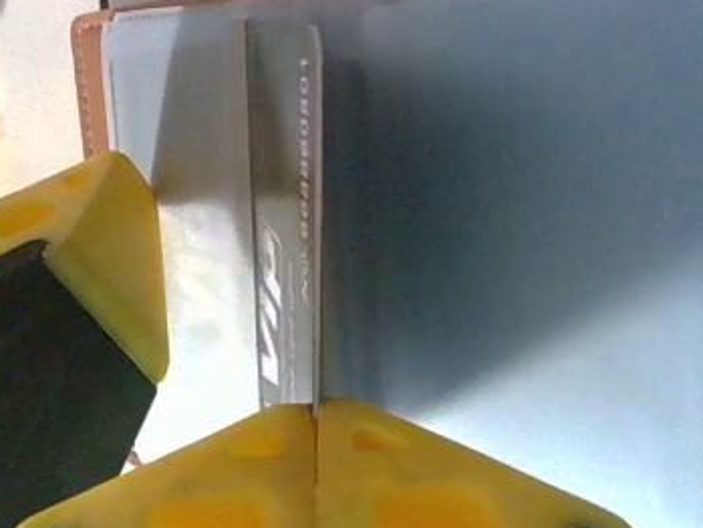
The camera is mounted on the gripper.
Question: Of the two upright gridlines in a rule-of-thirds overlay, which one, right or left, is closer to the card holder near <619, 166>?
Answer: Right

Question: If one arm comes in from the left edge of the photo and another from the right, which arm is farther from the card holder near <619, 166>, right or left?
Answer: Left

